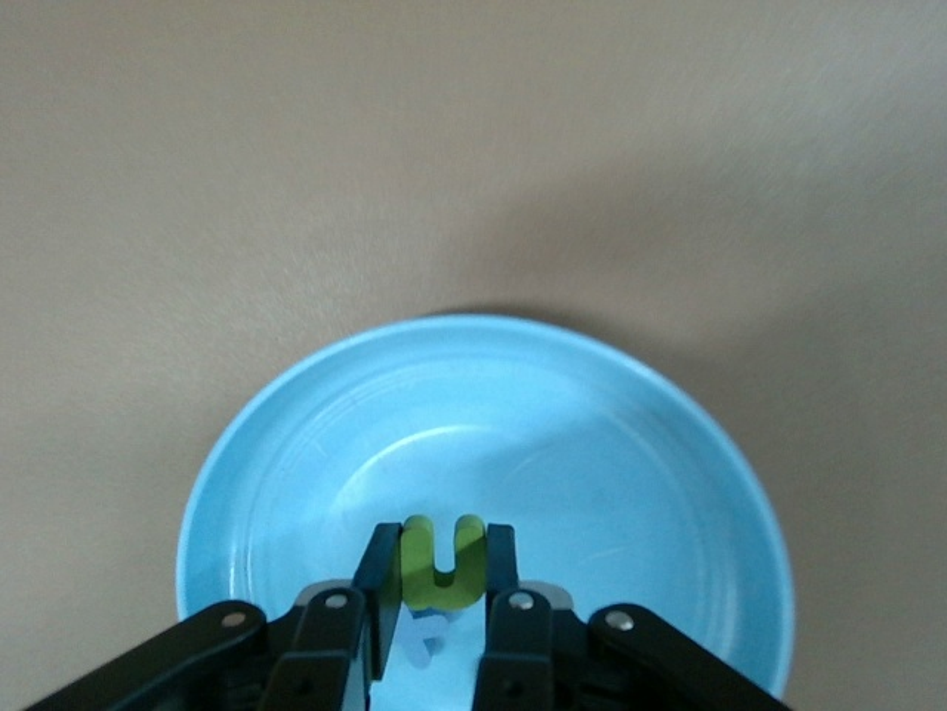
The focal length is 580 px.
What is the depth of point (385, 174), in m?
0.191
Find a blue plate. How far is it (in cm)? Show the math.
Position in the image: (521, 422)
Endpoints: (214, 449), (776, 523)
Size in the image = √((776 - 214)² + (523 - 449)²) = 567 px
Real size ≈ 17.5 cm
Distance = focal length × real size / size in the image = 580 × 17.5 / 567 = 17.9 cm
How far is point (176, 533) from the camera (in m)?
0.220
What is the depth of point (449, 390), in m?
0.193
